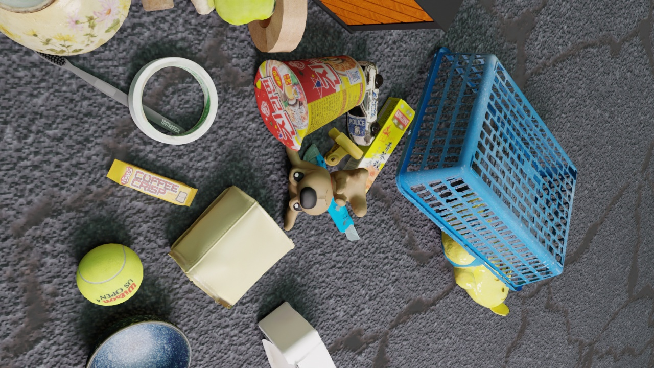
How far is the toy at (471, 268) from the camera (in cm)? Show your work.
Endpoints: (442, 248), (508, 310)
Real size ≈ 16.0 cm
Size in the image = sqrt((508 - 442)^2 + (310 - 248)^2) = 91 px
Focal length ≈ 470 px
Distance from the camera = focal length * real size / size in the image = 470 * 16.0 / 91 = 82.6 cm
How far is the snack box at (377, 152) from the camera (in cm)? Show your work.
Endpoints: (414, 112), (366, 189)
Real size ≈ 13.2 cm
Size in the image = sqrt((414 - 366)^2 + (189 - 112)^2) = 91 px
Distance from the camera = focal length * real size / size in the image = 470 * 13.2 / 91 = 68.2 cm
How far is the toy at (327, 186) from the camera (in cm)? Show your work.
Endpoints: (288, 175), (368, 175)
Real size ≈ 10.3 cm
Size in the image = 368 - 288 = 80 px
Distance from the camera = focal length * real size / size in the image = 470 * 10.3 / 80 = 60.5 cm
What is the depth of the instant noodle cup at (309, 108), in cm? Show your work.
Endpoints: (254, 92), (365, 92)
Real size ≈ 13.5 cm
Size in the image = 365 - 254 = 111 px
Distance from the camera = focal length * real size / size in the image = 470 * 13.5 / 111 = 57.2 cm
